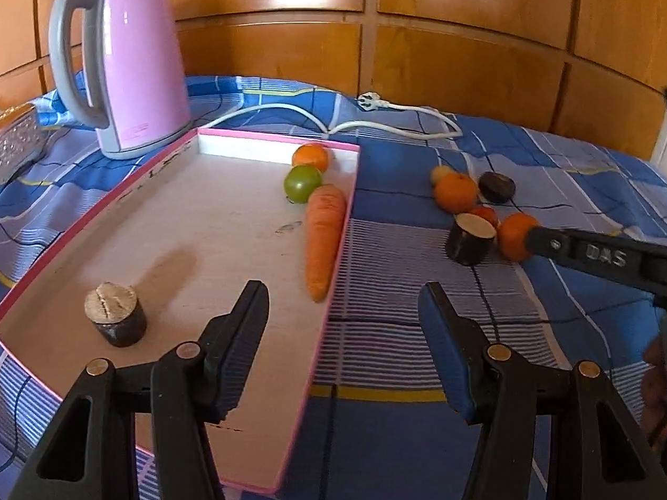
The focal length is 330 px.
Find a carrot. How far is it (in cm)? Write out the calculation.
Pixel: (325, 207)
Edges: (306, 240), (338, 245)
Apparent size = √((338 − 306)² + (245 − 240)²) = 32 px
Actual size ≈ 2.1 cm
Depth = focal length × actual size ÷ apparent size = 330 × 2.1 ÷ 32 = 21.7 cm
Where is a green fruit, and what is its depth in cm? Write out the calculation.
Pixel: (299, 183)
Edges: (288, 198), (314, 166)
Apparent size = √((314 − 288)² + (198 − 166)²) = 41 px
Actual size ≈ 3.4 cm
Depth = focal length × actual size ÷ apparent size = 330 × 3.4 ÷ 41 = 27.4 cm
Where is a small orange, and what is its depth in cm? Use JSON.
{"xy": [455, 192], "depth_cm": 27.8}
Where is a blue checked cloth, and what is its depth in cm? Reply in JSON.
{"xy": [381, 447], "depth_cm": 11.4}
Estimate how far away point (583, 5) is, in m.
0.395
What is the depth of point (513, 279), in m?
0.215
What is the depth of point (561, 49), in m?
0.454
